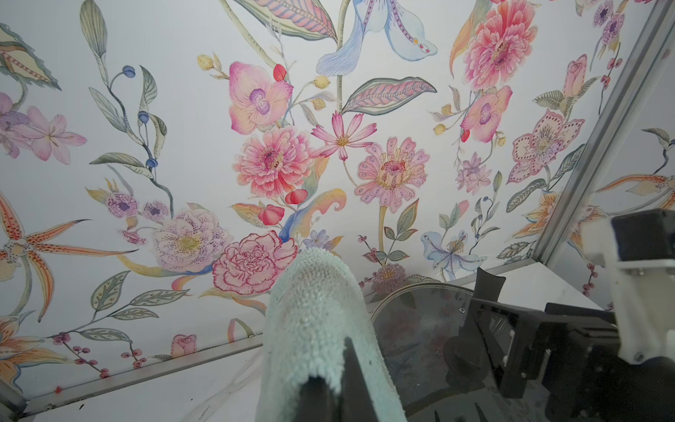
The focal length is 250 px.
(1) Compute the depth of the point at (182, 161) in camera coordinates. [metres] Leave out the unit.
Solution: 0.347
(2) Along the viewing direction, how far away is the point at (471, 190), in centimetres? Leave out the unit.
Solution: 55.3
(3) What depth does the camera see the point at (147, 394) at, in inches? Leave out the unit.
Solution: 17.1
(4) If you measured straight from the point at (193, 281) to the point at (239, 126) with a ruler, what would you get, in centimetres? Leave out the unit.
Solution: 27.1
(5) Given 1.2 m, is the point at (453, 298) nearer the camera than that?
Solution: Yep.
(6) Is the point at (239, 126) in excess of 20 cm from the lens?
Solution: Yep.
